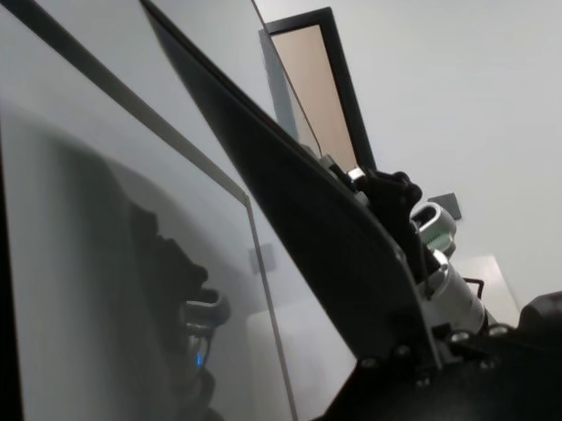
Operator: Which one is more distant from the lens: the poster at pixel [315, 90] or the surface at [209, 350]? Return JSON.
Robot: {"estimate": "poster at pixel [315, 90]"}
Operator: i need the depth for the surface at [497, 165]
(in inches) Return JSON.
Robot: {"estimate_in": 67.4}
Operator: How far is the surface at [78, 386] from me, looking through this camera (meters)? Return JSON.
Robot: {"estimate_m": 0.167}
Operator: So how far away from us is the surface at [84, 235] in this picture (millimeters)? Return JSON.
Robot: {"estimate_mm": 193}
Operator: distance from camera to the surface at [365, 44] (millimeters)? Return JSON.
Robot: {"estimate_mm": 1877}
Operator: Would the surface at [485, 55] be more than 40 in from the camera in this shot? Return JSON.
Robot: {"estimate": true}
